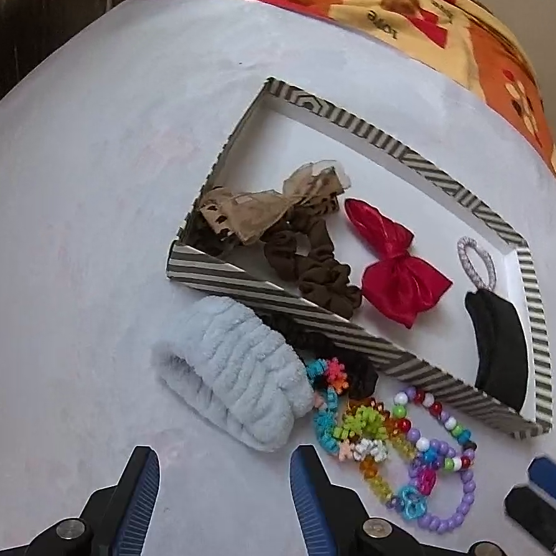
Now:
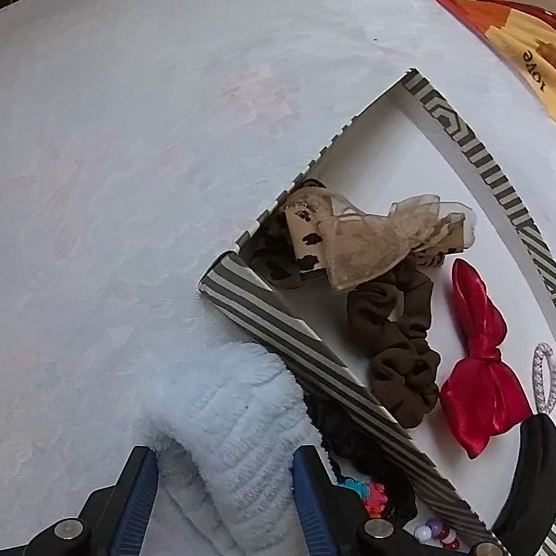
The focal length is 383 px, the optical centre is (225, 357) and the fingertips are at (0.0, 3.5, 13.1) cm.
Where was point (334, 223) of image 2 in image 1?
[231, 206]
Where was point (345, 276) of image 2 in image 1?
[249, 233]
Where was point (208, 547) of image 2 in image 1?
[227, 437]
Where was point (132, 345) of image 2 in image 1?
[139, 321]
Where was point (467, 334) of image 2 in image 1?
[376, 246]
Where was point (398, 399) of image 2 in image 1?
[324, 300]
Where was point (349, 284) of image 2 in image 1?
[254, 237]
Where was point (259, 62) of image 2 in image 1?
[160, 119]
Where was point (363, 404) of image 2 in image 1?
[305, 312]
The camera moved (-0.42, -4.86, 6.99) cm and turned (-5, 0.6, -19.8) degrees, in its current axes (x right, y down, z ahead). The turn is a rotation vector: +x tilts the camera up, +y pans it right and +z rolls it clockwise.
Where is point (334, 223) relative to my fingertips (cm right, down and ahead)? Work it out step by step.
Same point in image 1: (231, 206)
Lens distortion: significant, but it mostly cancels in the depth
With the camera's turn undone = (231, 206) rotated by (5, -0.6, 19.8) degrees = (286, 178)
Shift in x = 286 - 334 = -48 px
Pixels from centre = 286 - 225 = 61 px
Depth = (focal length * move right - pixels from centre * move ahead) / shift = (383 * (-0.42) - 61 * 6.99) / (-48) = (-160.86 - 426.39) / (-48) = -587.25 / (-48) = 12.2 cm
Right of the camera ≈ 3.7 cm
Down from the camera ≈ -4.6 cm
From the fingertips = (right, down, depth) - fingertips = (3.7, -4.6, 12.2) - (0.0, 3.5, 13.1) = (3.7, -8.1, -0.9) cm
Between the fingers? no
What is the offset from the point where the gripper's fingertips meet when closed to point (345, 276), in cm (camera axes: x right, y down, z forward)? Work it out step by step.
Same point in image 1: (249, 233)
Lens distortion: small
With the camera's turn undone = (249, 233) rotated by (5, -0.6, 19.8) degrees = (293, 211)
Shift in y = 211 - 276 = -65 px
Pixels from centre = 211 - 357 = -146 px
Depth = (focal length * move down - pixels from centre * move ahead) / shift = (383 * (-4.86) - (-146) * 6.99) / (-65) = (-1861.38 - (-1020.54)) / (-65) = -840.84 / (-65) = 12.9 cm
Right of the camera ≈ 4.2 cm
Down from the camera ≈ -2.9 cm
From the fingertips = (right, down, depth) - fingertips = (4.2, -2.9, 12.9) - (0.0, 3.5, 13.1) = (4.2, -6.4, -0.2) cm
Between the fingers? no
